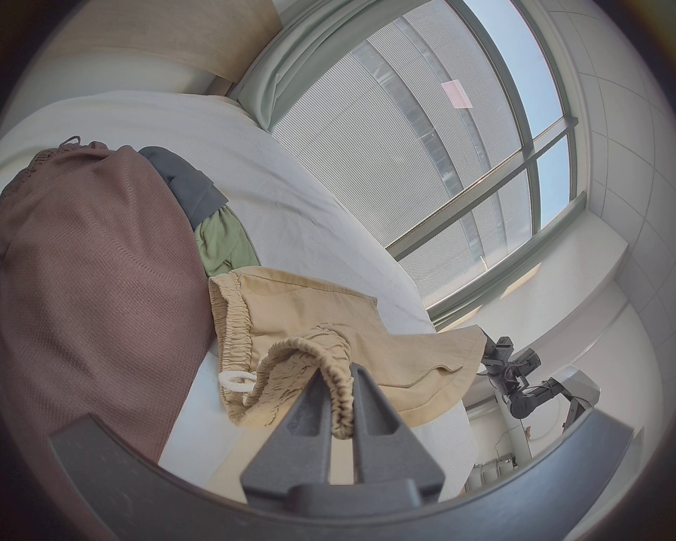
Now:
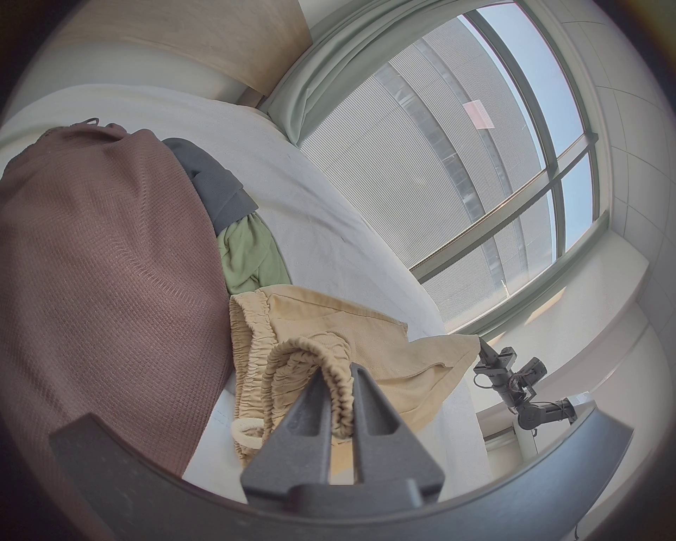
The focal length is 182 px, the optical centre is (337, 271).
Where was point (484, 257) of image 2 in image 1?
[463, 234]
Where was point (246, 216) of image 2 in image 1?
[217, 210]
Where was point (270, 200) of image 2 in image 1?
[239, 192]
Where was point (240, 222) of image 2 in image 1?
[212, 216]
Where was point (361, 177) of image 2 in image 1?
[333, 159]
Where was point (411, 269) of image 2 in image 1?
[388, 248]
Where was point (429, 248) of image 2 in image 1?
[404, 227]
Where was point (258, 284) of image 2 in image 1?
[230, 267]
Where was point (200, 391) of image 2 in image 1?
[190, 351]
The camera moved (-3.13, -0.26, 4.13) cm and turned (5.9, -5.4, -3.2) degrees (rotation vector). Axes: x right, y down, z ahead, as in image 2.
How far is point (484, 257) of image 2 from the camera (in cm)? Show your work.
Match in image 1: (463, 234)
Lens distortion: too large to triangulate
Depth by eye ≈ 128.4 cm
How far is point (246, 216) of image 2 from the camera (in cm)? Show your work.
Match in image 1: (217, 210)
Lens distortion: too large to triangulate
Depth by eye ≈ 20.3 cm
